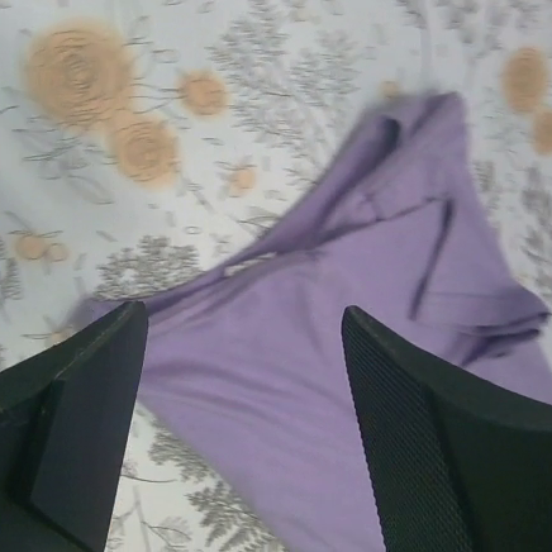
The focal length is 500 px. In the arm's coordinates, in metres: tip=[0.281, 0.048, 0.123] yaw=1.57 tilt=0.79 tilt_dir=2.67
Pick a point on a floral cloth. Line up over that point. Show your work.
Floral cloth: pixel (84, 120)
Spot straight below the gripper: (154, 254)
Gap right in the picture ≈ -0.029 m
Gap up in the picture ≈ 0.063 m
Picture right, in the arm's axes = (cos(yaw), sin(yaw)) = (cos(1.57), sin(1.57)) = (0.001, 1.000)
Picture up, in the arm's axes = (-sin(yaw), cos(yaw)) = (-1.000, 0.001)
Move = gap right × picture right + gap up × picture up = -0.029 × (0.001, 1.000) + 0.063 × (-1.000, 0.001) = (-0.063, -0.029) m
Goal = tip + move = (0.281, 0.048) + (-0.063, -0.029) = (0.218, 0.019) m
Distance to move = √((-0.063)² + (-0.029)²) = 0.069 m
Already lined up (within 0.02 m)? 0.069 ≥ 0.02, so no
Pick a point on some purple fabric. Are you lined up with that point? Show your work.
Purple fabric: pixel (244, 374)
Spot straight below the gripper: (154, 254)
Gap right in the picture ≈ 0.049 m
Gap up in the picture ≈ -0.071 m
Picture right, in the arm's axes = (cos(yaw), sin(yaw)) = (cos(1.57), sin(1.57)) = (0.001, 1.000)
Picture up, in the arm's axes = (-sin(yaw), cos(yaw)) = (-1.000, 0.001)
Move = gap right × picture right + gap up × picture up = 0.049 × (0.001, 1.000) + (-0.071) × (-1.000, 0.001) = (0.071, 0.049) m
Goal = tip + move = (0.281, 0.048) + (0.071, 0.049) = (0.352, 0.097) m
Distance to move = √(0.071² + 0.049²) = 0.086 m
Lined up (within 0.02 m)? 0.086 ≥ 0.02, so no
